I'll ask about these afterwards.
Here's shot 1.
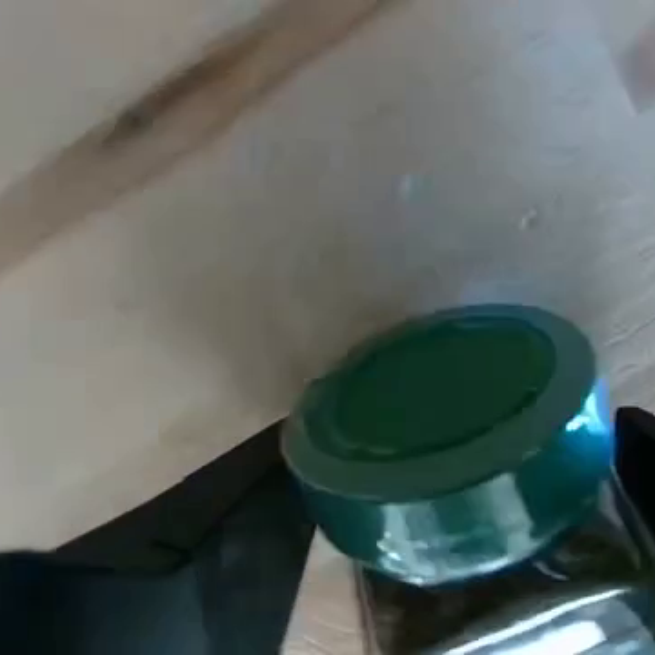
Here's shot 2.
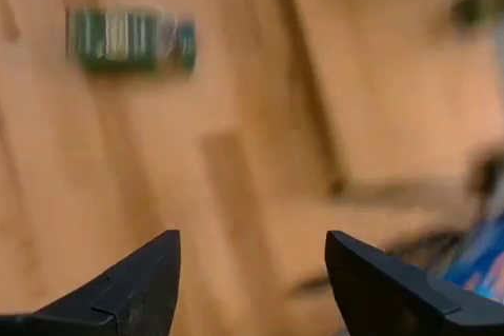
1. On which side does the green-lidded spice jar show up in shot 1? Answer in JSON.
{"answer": "right"}
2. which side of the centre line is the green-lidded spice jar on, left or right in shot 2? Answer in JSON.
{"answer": "left"}
